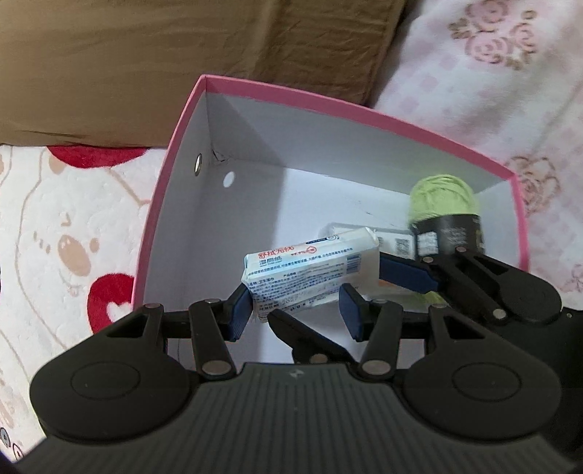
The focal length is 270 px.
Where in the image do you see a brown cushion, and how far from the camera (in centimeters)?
(146,73), 16.7 centimeters

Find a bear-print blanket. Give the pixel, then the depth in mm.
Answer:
[66, 237], 199 mm

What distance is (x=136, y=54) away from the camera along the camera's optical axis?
15.5cm

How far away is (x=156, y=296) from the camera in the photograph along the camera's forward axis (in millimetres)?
142

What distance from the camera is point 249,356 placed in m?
0.210

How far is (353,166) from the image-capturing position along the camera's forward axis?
0.783ft

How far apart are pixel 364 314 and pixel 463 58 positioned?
0.207 metres

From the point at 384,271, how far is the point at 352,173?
0.395 feet

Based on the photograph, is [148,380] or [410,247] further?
[410,247]

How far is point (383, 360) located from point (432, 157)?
188 millimetres

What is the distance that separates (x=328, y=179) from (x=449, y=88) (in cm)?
14.6

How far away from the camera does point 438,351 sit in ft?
0.204

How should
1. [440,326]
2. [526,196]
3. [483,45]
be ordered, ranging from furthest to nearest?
[526,196]
[483,45]
[440,326]

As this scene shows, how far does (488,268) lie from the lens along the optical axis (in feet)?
0.453

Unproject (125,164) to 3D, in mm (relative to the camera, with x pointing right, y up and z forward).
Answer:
(-165, 59, 225)

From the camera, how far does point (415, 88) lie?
198 millimetres

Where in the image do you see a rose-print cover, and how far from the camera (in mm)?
(492,91), 155 mm

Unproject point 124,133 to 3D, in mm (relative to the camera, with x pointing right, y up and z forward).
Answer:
(-160, 85, 210)

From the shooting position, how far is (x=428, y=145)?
18.7 cm

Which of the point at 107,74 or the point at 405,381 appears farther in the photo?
the point at 107,74
